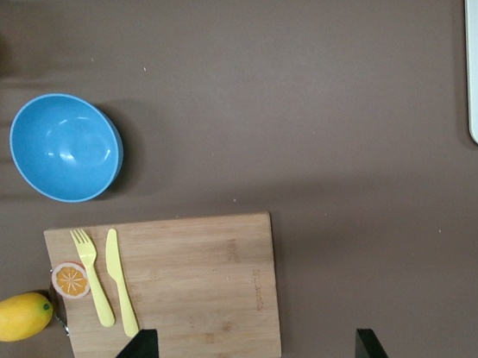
Operator: Which direction, left or right, aligns the end effector with the orange near (70, 279)?
Robot: Left.
Operator: How far does the TCP still need to travel forward to reach the level of the orange near (70, 279)?
Robot: 32.5 centimetres.
